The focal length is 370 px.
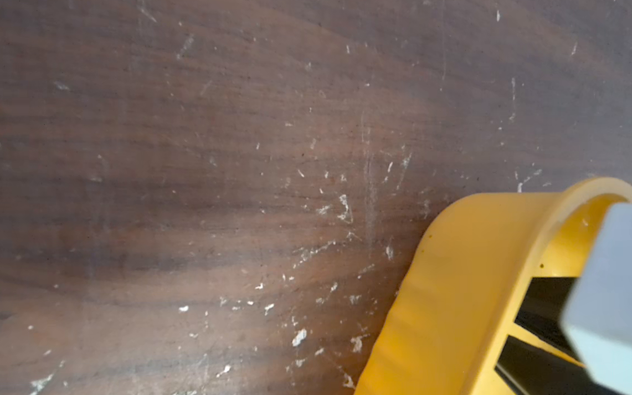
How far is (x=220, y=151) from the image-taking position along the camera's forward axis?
0.137m

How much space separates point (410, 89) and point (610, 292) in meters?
0.124

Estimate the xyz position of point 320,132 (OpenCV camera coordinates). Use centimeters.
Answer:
(0.2, -2.4, 15.4)

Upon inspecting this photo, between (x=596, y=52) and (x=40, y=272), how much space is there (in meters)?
0.304

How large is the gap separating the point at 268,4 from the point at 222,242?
8.3 centimetres

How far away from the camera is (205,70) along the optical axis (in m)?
0.133

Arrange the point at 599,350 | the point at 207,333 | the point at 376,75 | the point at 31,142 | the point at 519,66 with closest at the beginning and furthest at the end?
the point at 599,350
the point at 31,142
the point at 207,333
the point at 376,75
the point at 519,66

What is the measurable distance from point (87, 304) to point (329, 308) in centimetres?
9.3

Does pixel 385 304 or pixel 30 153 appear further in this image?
pixel 385 304

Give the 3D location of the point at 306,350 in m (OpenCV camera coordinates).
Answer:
(-0.004, 0.064, 0.159)

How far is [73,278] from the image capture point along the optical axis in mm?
118

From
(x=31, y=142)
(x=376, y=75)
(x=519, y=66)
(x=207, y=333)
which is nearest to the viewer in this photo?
(x=31, y=142)

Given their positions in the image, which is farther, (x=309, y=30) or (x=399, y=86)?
(x=399, y=86)

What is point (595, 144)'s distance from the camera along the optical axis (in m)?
0.247

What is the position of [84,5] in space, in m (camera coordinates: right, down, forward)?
(-0.069, -0.053, 0.115)

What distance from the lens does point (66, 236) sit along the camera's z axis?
0.383ft

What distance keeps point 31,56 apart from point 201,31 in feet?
0.163

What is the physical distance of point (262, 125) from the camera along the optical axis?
5.64 inches

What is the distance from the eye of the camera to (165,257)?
0.131 metres

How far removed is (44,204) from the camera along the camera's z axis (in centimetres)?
11.4

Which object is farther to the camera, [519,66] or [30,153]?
[519,66]

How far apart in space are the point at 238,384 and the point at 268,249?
0.053 meters

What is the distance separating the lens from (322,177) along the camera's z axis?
0.156m
